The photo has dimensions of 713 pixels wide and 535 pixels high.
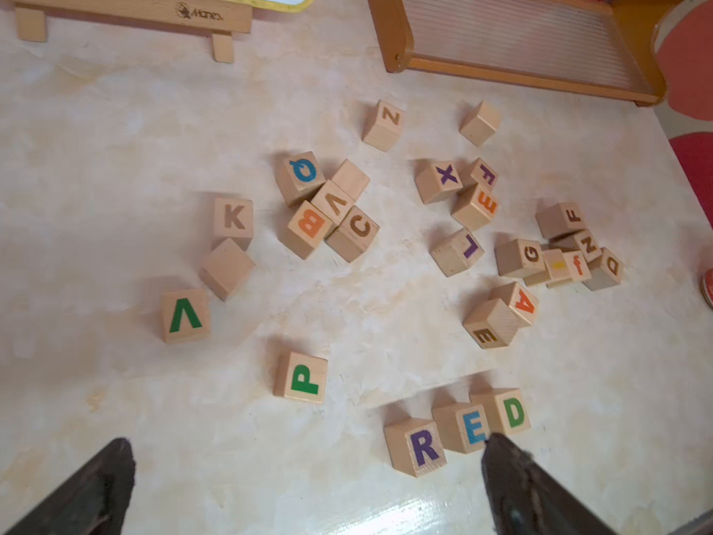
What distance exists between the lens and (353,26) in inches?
16.12

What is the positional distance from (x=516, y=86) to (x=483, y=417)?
0.42 meters

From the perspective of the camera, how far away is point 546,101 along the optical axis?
0.53 meters

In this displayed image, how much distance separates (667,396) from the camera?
451mm

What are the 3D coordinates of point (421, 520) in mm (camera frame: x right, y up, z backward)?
(47, -181, -282)

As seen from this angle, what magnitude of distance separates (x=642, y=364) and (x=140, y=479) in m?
0.52

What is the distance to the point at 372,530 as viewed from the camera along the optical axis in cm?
26.3

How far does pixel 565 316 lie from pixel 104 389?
442 millimetres

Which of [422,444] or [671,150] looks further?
[671,150]

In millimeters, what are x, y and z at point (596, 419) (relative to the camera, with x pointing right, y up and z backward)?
(234, -141, -394)

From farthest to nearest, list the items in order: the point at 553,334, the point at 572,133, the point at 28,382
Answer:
1. the point at 572,133
2. the point at 553,334
3. the point at 28,382

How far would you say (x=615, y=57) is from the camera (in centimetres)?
64.2

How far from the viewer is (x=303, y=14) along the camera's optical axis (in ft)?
1.25

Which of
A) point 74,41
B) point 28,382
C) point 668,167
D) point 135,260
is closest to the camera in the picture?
point 28,382

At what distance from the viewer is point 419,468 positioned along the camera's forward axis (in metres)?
0.26

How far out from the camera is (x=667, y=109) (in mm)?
672

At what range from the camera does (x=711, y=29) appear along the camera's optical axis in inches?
24.17

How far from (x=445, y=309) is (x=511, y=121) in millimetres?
281

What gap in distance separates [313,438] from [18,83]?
345 millimetres

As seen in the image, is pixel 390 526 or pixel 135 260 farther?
pixel 390 526

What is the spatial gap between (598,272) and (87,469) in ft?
1.55

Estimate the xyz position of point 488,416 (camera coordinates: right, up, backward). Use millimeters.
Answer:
(105, -115, -312)

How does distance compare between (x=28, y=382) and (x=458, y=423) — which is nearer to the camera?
(x=28, y=382)
